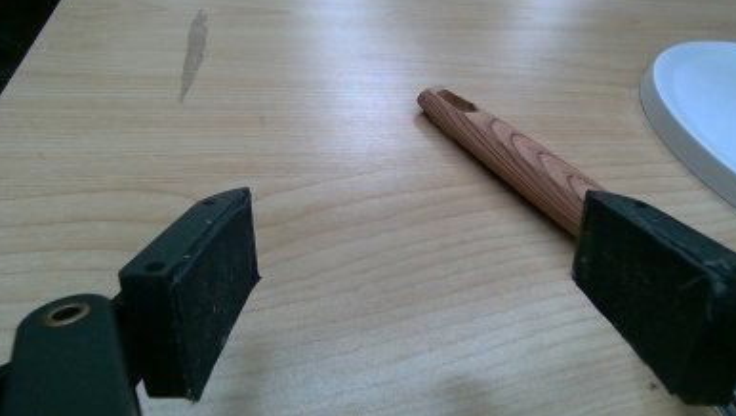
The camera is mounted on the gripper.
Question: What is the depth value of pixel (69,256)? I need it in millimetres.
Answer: Approx. 130 millimetres.

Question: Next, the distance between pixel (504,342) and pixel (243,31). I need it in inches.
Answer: Approx. 8.4 inches.

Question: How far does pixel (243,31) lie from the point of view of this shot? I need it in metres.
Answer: Approx. 0.237 metres.

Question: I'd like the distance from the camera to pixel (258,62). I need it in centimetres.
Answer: Approx. 21.7 centimetres.

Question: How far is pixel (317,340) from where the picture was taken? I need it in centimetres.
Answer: Approx. 12.1 centimetres.

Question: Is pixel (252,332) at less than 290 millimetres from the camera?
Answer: Yes.

